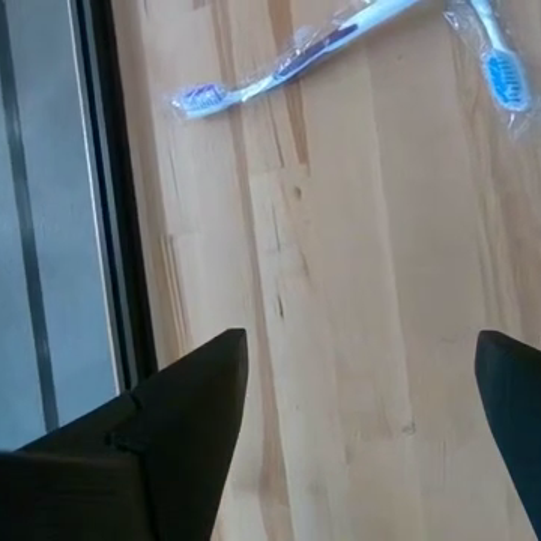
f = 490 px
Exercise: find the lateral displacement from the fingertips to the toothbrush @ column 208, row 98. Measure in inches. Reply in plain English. Lining my fingers up with the toothbrush @ column 208, row 98 takes a sideways move of 3.4 inches to the left.
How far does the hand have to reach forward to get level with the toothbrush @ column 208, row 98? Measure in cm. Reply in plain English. Along the tool axis, the toothbrush @ column 208, row 98 sits beyond the tool tip by 23.1 centimeters.
